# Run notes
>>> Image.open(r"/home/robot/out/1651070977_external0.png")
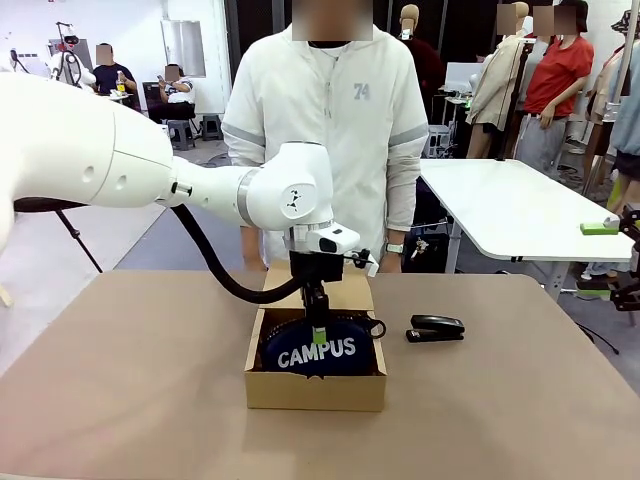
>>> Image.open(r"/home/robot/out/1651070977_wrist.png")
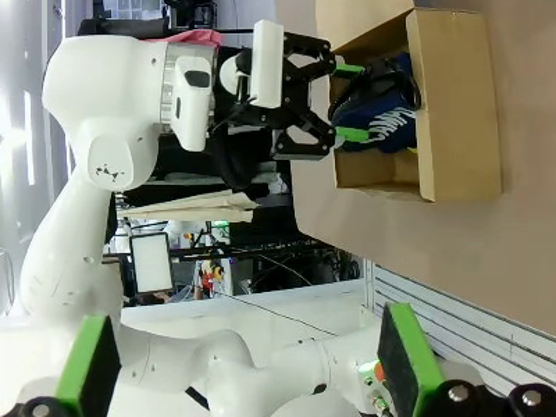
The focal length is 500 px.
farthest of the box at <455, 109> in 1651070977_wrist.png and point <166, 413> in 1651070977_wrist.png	Point <166, 413> in 1651070977_wrist.png
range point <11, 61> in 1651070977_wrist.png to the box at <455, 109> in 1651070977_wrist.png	5095 millimeters
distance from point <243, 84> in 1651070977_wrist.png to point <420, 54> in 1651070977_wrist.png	168 millimeters
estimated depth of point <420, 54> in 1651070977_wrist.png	435 millimeters
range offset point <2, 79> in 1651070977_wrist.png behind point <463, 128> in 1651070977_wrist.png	3695 millimeters
